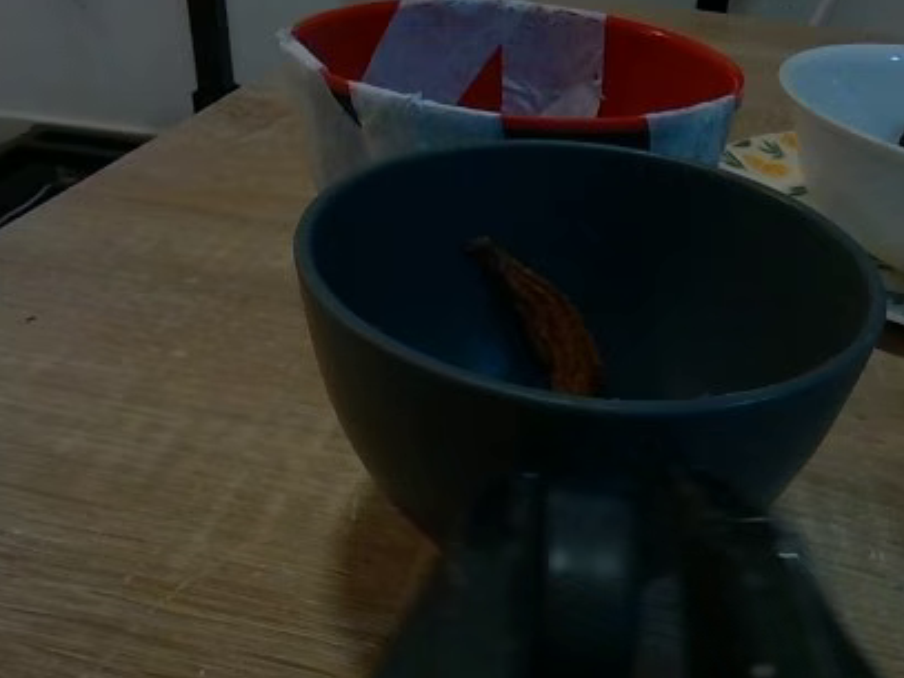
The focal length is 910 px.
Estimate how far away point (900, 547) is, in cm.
19.3
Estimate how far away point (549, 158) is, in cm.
17.8
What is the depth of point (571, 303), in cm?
18.3
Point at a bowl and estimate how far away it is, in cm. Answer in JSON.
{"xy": [447, 412], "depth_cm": 10.9}
